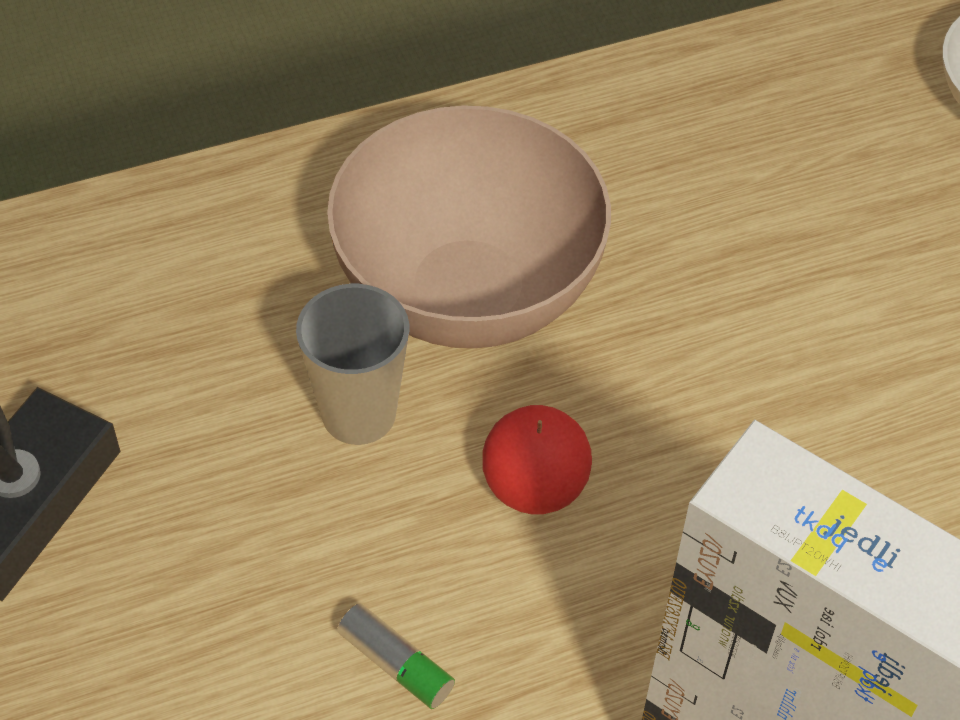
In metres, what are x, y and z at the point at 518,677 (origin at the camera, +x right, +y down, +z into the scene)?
(0.021, 0.177, 0.969)

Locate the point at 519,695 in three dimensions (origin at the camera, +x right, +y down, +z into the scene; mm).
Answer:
(22, 186, 963)

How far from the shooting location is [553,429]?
1.00 metres

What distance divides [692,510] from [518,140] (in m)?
0.47

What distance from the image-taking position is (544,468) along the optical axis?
3.239 ft

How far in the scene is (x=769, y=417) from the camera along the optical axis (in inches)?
42.31

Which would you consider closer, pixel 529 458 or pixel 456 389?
pixel 529 458

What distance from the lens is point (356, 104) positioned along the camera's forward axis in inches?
95.80

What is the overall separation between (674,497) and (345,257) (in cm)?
24.4

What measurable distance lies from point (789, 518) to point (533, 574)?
0.32 metres

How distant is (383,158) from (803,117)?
0.31 meters

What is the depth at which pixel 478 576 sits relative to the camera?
1006 mm

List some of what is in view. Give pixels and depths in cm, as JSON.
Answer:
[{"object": "bowl", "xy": [471, 222], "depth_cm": 115.3}, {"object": "cup", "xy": [354, 343], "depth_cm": 105.2}]

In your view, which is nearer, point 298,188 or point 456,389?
point 456,389

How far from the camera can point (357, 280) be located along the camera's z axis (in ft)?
3.41

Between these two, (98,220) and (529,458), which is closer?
(529,458)

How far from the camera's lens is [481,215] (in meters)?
1.15

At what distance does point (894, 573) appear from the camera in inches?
27.29
